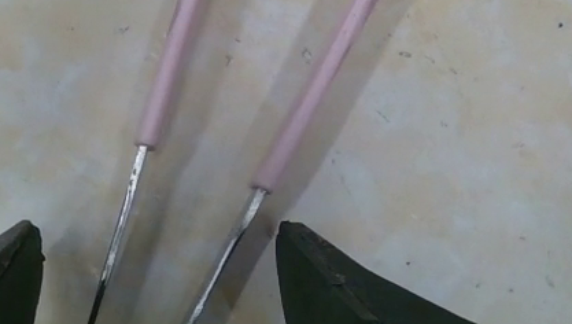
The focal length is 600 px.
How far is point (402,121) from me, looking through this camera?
About 0.177 meters from the camera.
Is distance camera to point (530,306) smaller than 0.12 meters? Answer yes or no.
no
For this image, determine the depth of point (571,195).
Close to 0.183 meters.
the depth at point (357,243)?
The depth is 0.169 meters.
